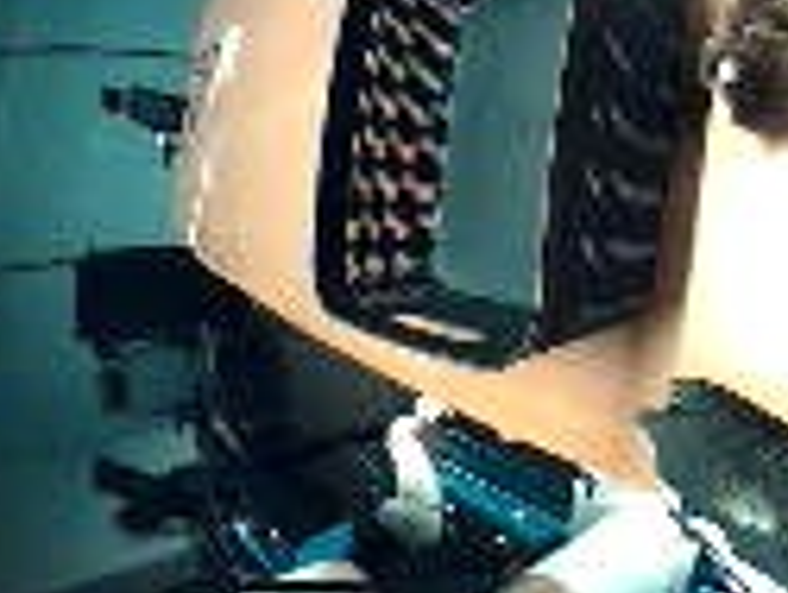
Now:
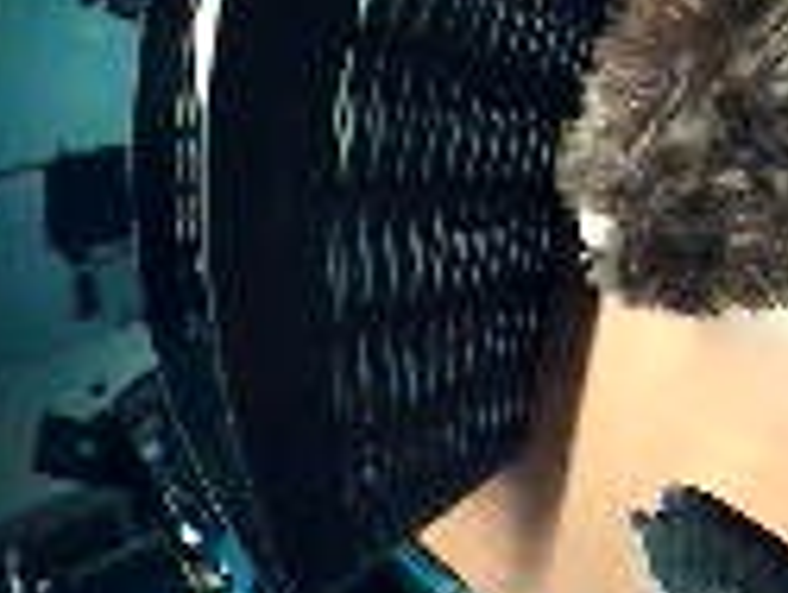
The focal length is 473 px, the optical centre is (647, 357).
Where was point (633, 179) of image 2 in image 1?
[744, 48]
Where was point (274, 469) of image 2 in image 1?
[560, 190]
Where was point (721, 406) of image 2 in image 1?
[786, 210]
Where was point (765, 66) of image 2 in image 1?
out of view
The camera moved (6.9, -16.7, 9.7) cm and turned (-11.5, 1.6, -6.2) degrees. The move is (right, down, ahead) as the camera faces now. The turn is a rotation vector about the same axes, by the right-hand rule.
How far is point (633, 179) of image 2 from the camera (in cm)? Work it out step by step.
Same point in image 1: (744, 48)
Lens distortion: too large to triangulate
Depth: about 8.8 cm
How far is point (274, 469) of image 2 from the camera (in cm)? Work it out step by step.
Same point in image 1: (560, 190)
Lens distortion: too large to triangulate
Depth: about 11.2 cm
